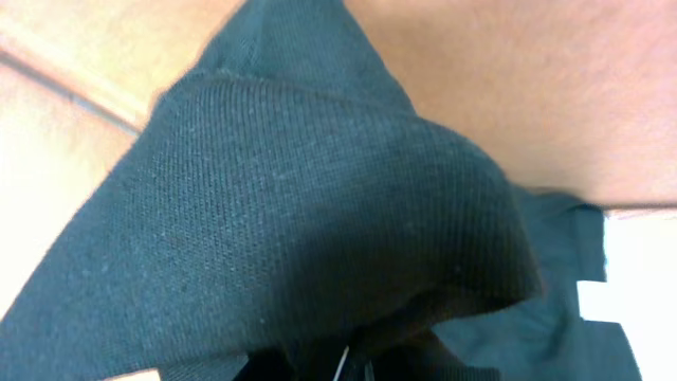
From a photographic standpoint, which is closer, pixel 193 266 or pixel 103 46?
pixel 193 266

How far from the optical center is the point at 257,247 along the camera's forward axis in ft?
0.215

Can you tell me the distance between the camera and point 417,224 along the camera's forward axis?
0.069 metres

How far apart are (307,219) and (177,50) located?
0.232m

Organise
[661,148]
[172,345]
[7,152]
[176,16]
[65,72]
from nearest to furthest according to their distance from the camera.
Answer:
[172,345] < [176,16] < [661,148] < [65,72] < [7,152]

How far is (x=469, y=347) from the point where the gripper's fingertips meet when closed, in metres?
0.231

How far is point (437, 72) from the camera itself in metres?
0.212

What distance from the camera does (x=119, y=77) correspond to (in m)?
0.294

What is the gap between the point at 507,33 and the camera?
0.177m

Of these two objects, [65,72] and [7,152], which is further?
[7,152]

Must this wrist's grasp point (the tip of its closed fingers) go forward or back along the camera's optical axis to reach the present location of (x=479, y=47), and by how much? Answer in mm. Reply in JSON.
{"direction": "forward", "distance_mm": 93}

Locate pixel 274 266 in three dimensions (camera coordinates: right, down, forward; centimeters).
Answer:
(-1.2, 1.4, 6.5)

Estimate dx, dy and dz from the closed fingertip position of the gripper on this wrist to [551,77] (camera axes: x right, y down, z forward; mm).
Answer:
(127, -101, 107)

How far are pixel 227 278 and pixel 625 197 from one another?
1.358 ft

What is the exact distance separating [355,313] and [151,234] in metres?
0.044

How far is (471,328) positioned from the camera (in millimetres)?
283

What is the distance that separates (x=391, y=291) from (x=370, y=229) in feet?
0.045

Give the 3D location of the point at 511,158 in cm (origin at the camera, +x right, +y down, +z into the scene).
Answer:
(15.0, -2.9, 30.0)

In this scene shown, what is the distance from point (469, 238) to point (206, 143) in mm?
56

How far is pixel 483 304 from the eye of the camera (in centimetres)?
7.4

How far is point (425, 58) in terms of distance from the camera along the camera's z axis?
203 mm

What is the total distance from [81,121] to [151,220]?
41.0 centimetres

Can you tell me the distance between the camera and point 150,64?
0.868 ft

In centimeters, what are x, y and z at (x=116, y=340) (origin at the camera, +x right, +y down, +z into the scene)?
(-4.4, 3.0, 6.8)

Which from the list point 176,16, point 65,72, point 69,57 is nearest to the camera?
point 176,16

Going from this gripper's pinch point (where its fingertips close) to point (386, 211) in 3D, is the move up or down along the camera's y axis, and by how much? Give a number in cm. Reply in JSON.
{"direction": "up", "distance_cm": 3.0}
